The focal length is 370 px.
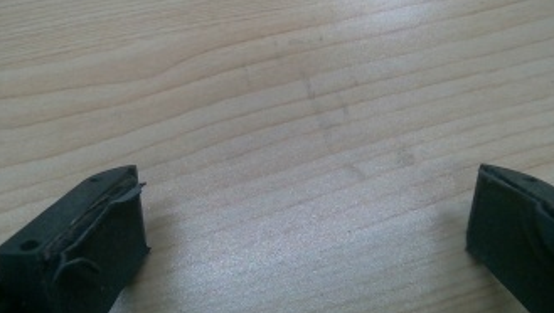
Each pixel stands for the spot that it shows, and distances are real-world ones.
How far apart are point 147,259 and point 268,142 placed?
1.96 inches

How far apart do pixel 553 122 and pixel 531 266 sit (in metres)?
0.071

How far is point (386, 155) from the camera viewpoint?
4.52 inches

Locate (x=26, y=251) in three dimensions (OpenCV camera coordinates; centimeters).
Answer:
(-3.8, 1.5, 5.4)

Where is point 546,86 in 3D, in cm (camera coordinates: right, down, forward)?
(9.3, -2.4, 12.8)

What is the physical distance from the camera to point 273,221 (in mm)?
105

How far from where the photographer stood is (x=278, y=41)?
0.136 meters

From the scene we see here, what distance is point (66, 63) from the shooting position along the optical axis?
12.9cm

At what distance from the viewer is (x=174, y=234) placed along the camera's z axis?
102 millimetres

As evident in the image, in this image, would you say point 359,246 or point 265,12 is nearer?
point 359,246

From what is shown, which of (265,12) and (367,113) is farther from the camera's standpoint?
(265,12)

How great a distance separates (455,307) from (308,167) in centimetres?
5.4

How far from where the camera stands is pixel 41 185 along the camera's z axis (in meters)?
0.108

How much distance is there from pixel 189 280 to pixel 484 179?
0.077m

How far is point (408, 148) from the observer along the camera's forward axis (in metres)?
0.116

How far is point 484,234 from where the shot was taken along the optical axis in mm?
85

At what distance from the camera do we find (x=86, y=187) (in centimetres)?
7.5

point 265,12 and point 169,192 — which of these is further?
point 265,12

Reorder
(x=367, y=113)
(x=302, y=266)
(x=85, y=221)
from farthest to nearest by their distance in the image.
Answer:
(x=367, y=113)
(x=302, y=266)
(x=85, y=221)

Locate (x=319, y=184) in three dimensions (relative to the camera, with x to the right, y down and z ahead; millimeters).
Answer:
(13, 8, 110)

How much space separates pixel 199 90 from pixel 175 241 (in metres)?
0.052

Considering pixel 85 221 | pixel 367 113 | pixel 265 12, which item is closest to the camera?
pixel 85 221

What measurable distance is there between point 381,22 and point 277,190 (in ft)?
0.261
